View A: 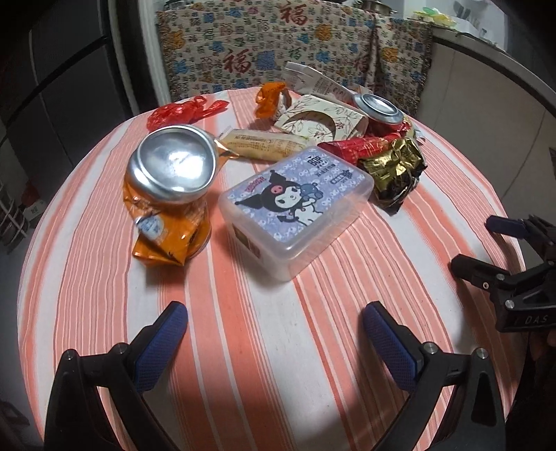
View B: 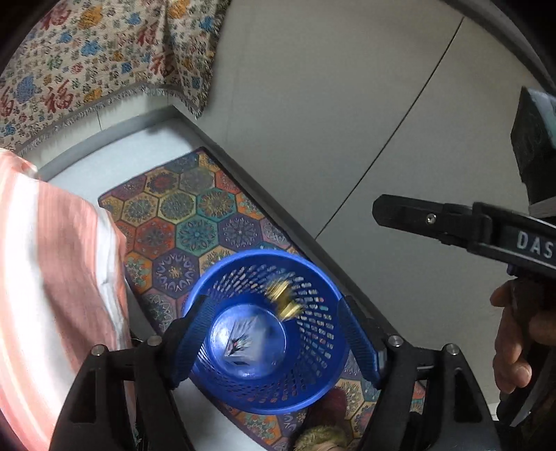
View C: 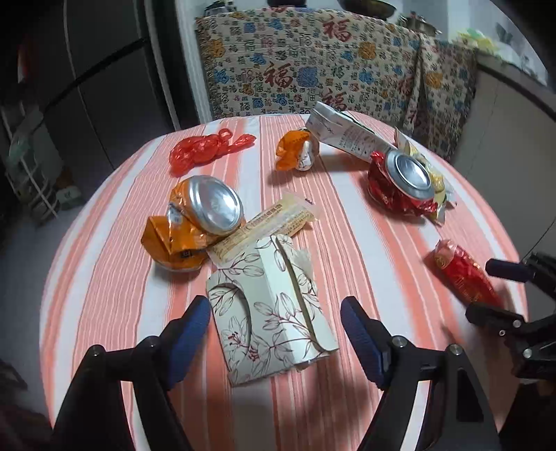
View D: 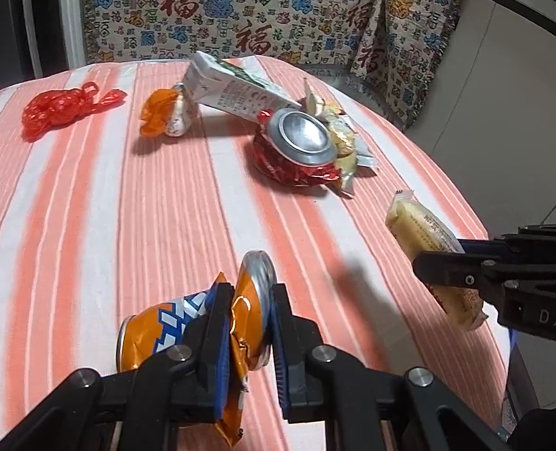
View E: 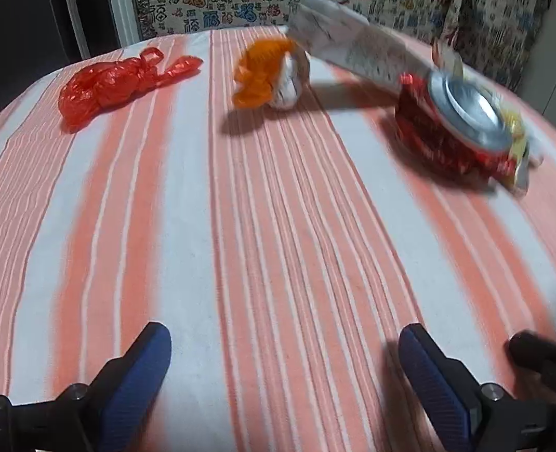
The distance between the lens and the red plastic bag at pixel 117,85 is 22.0cm.
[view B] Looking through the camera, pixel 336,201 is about 46.0cm away.
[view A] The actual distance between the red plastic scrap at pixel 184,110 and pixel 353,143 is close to 25.2cm.
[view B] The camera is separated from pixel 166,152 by 73.4cm.
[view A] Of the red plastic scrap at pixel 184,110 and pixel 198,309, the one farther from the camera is the red plastic scrap at pixel 184,110.
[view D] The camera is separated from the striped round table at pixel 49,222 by 20.5cm.
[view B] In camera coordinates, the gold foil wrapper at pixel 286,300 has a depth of 45.8cm.
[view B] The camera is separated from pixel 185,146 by 77.9cm.
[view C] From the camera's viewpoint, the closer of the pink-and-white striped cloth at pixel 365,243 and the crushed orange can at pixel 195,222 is the crushed orange can.
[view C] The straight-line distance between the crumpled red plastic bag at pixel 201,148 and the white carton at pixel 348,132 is 18.8cm.
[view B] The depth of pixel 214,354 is 41.7cm.
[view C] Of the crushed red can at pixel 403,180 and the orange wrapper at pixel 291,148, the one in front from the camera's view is the crushed red can.
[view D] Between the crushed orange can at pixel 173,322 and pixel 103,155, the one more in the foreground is the crushed orange can at pixel 173,322.
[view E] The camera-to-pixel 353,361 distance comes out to 12.3cm.
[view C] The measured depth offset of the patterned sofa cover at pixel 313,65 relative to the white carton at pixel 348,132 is 44.0cm.
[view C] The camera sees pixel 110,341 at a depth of 13.1cm.
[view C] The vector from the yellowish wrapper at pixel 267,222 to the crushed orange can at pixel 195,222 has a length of 6.0cm.
